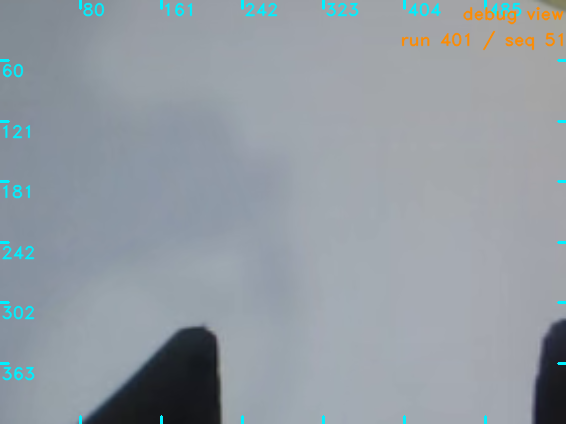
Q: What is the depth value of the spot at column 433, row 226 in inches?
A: The camera is 14.6 inches from the spot at column 433, row 226.
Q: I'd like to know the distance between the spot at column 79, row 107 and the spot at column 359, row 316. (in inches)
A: I get 6.4 inches.
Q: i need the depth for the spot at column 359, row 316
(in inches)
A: Its depth is about 14.5 inches.
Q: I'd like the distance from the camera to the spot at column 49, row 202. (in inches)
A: 15.4 inches, roughly.
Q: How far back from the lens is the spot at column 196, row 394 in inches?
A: It's 4.1 inches away.
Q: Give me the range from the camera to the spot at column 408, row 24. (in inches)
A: 15.1 inches.
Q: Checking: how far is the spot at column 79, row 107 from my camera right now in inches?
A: Roughly 15.5 inches.
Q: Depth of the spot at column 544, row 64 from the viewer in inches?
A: Around 14.8 inches.
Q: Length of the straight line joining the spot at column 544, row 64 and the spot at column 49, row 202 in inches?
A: About 9.3 inches.
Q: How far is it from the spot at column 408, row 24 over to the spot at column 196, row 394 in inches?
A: ~12.1 inches
